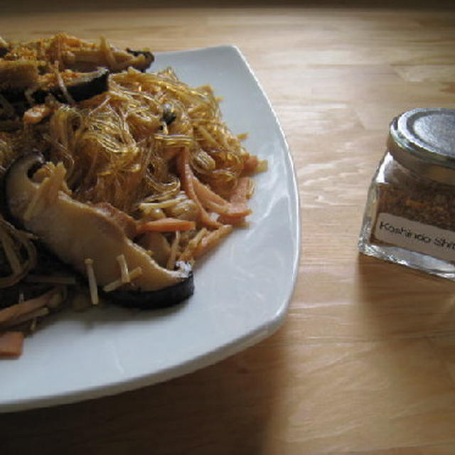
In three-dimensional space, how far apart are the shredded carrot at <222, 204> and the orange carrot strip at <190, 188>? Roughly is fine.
20 mm
